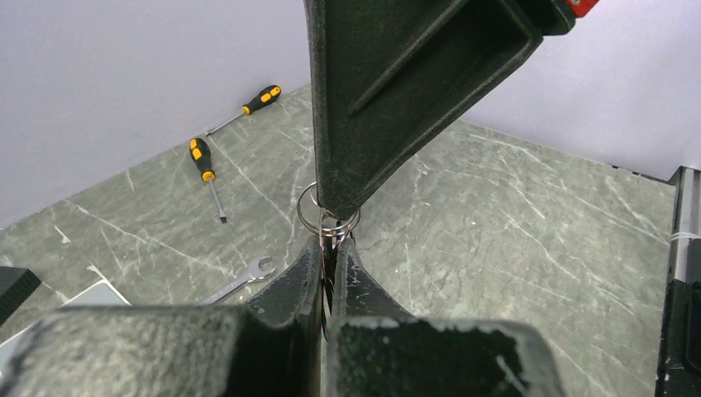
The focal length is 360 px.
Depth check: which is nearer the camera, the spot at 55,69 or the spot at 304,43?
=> spot at 55,69
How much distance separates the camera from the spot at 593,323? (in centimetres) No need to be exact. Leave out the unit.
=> 36
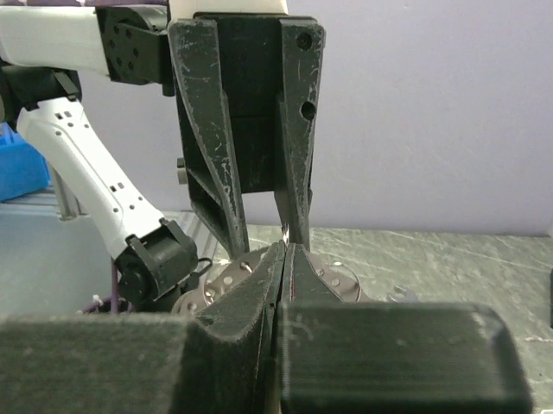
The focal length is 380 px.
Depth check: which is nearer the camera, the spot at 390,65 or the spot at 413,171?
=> spot at 390,65
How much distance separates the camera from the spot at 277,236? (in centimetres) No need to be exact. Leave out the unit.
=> 73
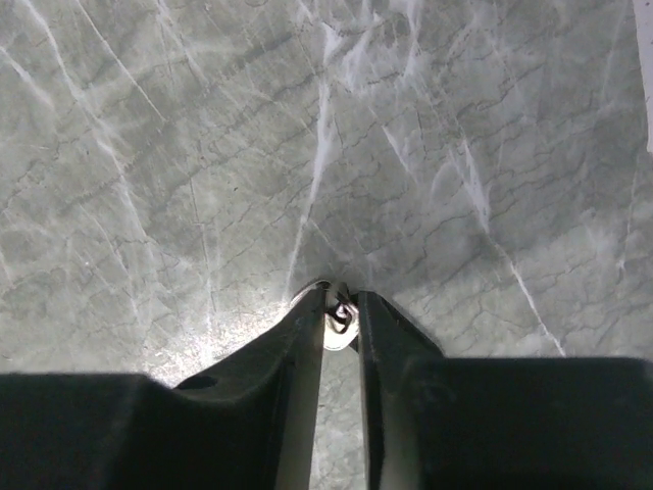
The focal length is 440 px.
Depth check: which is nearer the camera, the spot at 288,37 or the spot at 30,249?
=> spot at 288,37
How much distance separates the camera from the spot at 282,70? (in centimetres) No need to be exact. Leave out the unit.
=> 13
